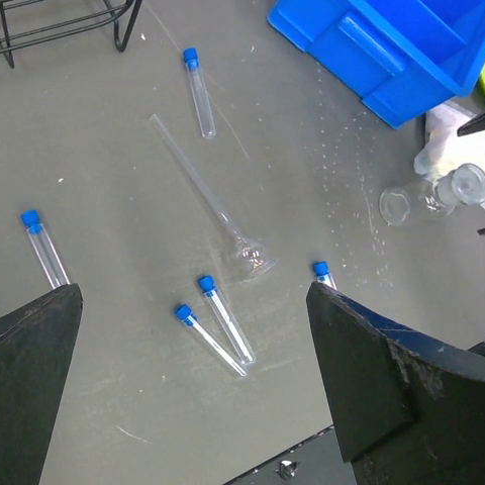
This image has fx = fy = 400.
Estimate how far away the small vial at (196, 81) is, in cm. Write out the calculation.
Real size: about 8.8 cm
Edge pixels: (189, 49), (211, 139)
Apparent size = sqrt((211 - 189)^2 + (139 - 49)^2) = 93 px
Distance from the camera = focal length * real size / apparent size = 400 * 8.8 / 93 = 37.8 cm
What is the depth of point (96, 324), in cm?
31.8
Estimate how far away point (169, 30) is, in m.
0.377
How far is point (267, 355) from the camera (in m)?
0.356
